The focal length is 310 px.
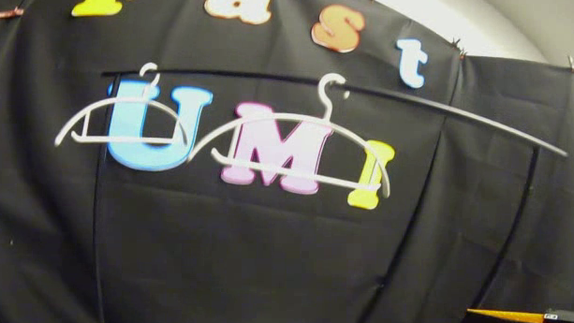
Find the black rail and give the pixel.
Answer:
(443,108)

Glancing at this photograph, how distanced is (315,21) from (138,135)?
756 millimetres

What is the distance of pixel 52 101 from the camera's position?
2.412ft

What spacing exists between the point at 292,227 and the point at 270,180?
22.3 cm

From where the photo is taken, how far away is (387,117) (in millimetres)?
1091

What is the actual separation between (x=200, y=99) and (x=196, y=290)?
0.776 m

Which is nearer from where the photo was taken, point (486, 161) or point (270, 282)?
point (486, 161)

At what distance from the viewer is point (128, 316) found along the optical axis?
90.4 cm

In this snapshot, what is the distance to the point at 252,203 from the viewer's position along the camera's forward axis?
1010 mm

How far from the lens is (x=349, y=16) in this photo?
1.031 metres

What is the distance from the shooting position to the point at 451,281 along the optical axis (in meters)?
0.895

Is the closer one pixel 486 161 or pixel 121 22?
pixel 121 22

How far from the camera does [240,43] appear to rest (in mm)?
929

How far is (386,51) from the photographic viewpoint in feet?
3.553

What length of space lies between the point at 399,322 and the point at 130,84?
152.6 centimetres

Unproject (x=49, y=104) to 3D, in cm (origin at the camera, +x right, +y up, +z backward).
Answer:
(-74.2, 26.7, -73.1)

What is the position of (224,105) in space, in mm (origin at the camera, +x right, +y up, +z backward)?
(-195, 210, -935)

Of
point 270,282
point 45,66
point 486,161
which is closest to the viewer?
point 45,66
